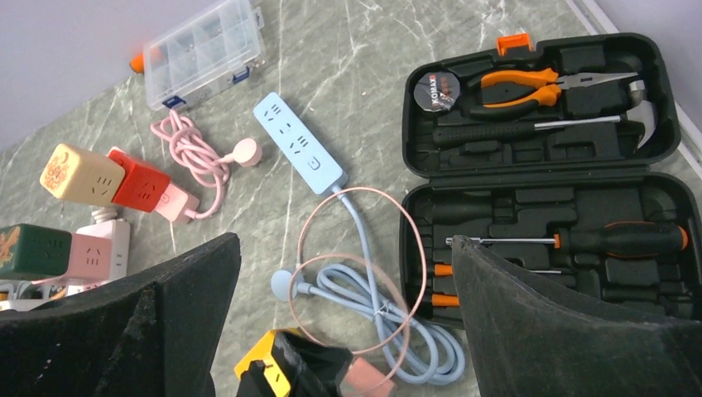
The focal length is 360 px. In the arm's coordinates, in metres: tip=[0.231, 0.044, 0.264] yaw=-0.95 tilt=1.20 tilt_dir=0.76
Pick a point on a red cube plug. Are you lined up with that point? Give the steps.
Red cube plug: pixel (145, 182)
Where the gripper would land if it went straight down: (433, 281)
Error right in the image: about -0.369 m
Error up in the image: about 0.136 m
Image right, in the arm's axes = (cos(yaw), sin(yaw)) = (cos(-0.95), sin(-0.95)) = (0.582, -0.813)
Image up, in the arm's axes = (-sin(yaw), cos(yaw)) = (0.813, 0.582)
Move = error right * image right + error up * image up = -0.369 * (0.582, -0.813) + 0.136 * (0.813, 0.582) = (-0.104, 0.379) m
New position = tip + move = (0.231, 0.044) + (-0.104, 0.379) = (0.127, 0.423) m
Distance to move = sqrt((-0.104)^2 + 0.379^2) = 0.393 m
Lined up (within 0.02 m)? 0.393 >= 0.02, so no
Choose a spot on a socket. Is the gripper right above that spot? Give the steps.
Socket: pixel (310, 159)
Where the gripper would land if it went straight down: (433, 281)
Error right in the image: about -0.139 m
Error up in the image: about 0.151 m
Image right, in the arm's axes = (cos(yaw), sin(yaw)) = (cos(-0.95), sin(-0.95)) = (0.582, -0.813)
Image up, in the arm's axes = (-sin(yaw), cos(yaw)) = (0.813, 0.582)
Move = error right * image right + error up * image up = -0.139 * (0.582, -0.813) + 0.151 * (0.813, 0.582) = (0.042, 0.201) m
New position = tip + move = (0.231, 0.044) + (0.042, 0.201) = (0.273, 0.245) m
Distance to move = sqrt(0.042^2 + 0.201^2) = 0.205 m
Lined up (within 0.02 m)? 0.205 >= 0.02, so no
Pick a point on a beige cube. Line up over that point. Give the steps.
Beige cube: pixel (81, 178)
Where the gripper would land if it went straight down: (433, 281)
Error right in the image: about -0.379 m
Error up in the image: about 0.117 m
Image right, in the arm's axes = (cos(yaw), sin(yaw)) = (cos(-0.95), sin(-0.95)) = (0.582, -0.813)
Image up, in the arm's axes = (-sin(yaw), cos(yaw)) = (0.813, 0.582)
Move = error right * image right + error up * image up = -0.379 * (0.582, -0.813) + 0.117 * (0.813, 0.582) = (-0.125, 0.376) m
New position = tip + move = (0.231, 0.044) + (-0.125, 0.376) = (0.106, 0.420) m
Distance to move = sqrt((-0.125)^2 + 0.376^2) = 0.396 m
Lined up already (within 0.02 m)? 0.396 >= 0.02, so no
